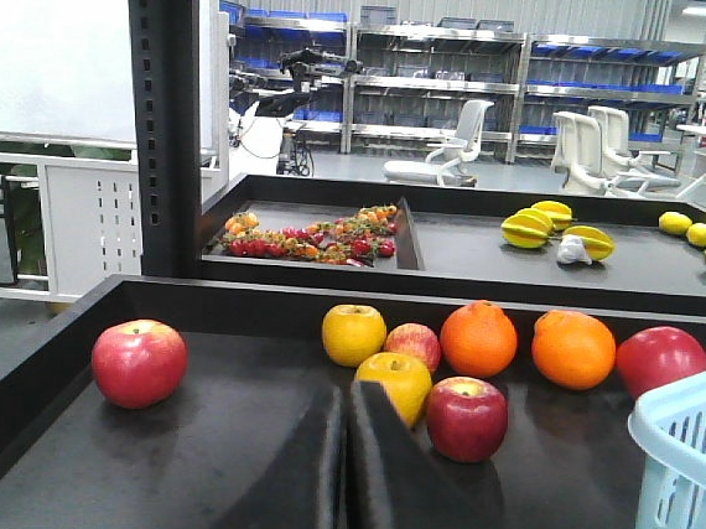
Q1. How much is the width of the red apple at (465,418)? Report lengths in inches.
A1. 3.0 in

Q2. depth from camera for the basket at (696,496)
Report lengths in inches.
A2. 15.1 in

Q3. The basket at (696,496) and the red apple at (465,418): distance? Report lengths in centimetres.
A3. 21.6 cm

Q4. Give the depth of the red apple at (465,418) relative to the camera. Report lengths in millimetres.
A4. 572 mm

